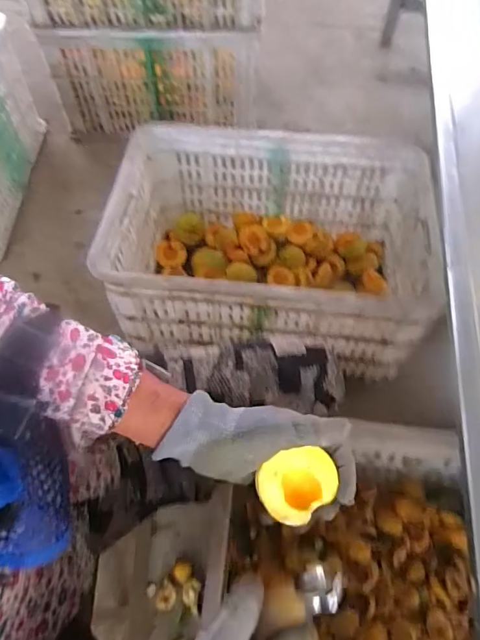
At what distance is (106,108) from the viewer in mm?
1149

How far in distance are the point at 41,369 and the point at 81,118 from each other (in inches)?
41.38

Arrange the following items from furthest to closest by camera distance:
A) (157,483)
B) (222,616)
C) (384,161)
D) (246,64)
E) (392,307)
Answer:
(246,64)
(384,161)
(392,307)
(157,483)
(222,616)

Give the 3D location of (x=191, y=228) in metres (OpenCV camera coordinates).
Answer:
(-0.103, -0.192, 0.947)

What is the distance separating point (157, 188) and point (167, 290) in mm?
352

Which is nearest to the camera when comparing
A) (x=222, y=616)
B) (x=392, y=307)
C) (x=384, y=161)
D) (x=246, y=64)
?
(x=222, y=616)

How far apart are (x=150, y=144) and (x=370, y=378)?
587mm

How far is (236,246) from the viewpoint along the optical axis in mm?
882

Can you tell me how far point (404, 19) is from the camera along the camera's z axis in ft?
4.631

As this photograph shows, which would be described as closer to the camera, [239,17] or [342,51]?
[239,17]

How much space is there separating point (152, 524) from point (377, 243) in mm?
688

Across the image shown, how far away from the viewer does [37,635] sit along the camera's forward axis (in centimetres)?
33.4

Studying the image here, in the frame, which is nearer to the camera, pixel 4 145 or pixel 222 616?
pixel 222 616

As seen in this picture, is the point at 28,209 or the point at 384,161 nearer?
the point at 384,161

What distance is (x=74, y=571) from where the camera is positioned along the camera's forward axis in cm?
37.6

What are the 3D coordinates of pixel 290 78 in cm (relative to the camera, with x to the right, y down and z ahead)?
(15.1, -71.7, 134.4)

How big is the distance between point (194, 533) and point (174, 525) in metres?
0.034

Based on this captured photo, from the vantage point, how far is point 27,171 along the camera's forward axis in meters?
1.111

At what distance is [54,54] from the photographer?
3.359 ft

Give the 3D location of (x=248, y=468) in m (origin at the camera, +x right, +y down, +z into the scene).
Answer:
(0.006, 0.112, 0.341)

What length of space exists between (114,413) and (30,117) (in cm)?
107.3

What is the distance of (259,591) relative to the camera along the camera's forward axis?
29.8 cm

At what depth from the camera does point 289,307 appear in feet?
2.170
